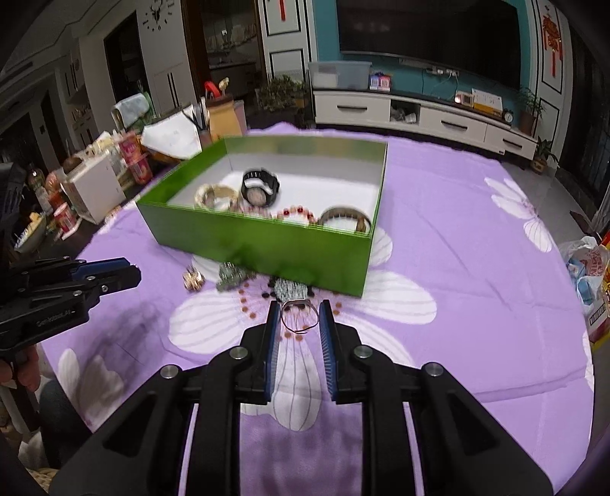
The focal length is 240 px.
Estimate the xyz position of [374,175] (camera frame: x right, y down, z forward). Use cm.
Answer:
(10.7, -10.6, 32.2)

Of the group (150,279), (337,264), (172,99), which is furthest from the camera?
(172,99)

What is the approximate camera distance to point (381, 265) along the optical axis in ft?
0.75

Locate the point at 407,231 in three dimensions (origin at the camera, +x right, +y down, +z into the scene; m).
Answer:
(0.128, -0.021, 0.262)

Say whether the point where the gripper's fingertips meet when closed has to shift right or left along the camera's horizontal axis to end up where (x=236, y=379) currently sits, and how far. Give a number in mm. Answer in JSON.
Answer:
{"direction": "left", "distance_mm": 23}

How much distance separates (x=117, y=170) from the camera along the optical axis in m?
0.47

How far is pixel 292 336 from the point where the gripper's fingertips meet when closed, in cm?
6.7

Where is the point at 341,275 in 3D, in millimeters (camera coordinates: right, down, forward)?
(33, 23, 190)

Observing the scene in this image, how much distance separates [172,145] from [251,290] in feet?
1.44

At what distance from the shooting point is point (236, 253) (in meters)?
0.22

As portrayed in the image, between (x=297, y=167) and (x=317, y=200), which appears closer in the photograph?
(x=317, y=200)

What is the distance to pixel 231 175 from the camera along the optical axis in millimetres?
398

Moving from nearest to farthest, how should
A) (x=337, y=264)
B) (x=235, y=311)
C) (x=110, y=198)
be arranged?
1. (x=337, y=264)
2. (x=235, y=311)
3. (x=110, y=198)

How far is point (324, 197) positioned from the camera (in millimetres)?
320

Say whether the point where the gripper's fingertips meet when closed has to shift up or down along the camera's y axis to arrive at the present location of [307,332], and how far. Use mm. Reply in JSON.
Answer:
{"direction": "down", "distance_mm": 33}

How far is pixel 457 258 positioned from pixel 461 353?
0.11 m

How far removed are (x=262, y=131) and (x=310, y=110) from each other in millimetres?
1516

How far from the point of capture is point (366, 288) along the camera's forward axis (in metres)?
0.21

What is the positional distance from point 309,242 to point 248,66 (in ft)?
13.46

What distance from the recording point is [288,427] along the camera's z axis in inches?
5.12

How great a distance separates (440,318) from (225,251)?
21.6 centimetres

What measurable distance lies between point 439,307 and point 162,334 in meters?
0.26

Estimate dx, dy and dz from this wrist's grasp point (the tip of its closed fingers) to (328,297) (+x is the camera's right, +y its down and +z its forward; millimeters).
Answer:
(23, 8, 79)

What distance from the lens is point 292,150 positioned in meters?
0.34

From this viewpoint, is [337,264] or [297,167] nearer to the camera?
[337,264]

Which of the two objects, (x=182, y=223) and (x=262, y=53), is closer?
(x=182, y=223)

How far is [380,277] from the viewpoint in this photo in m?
0.22
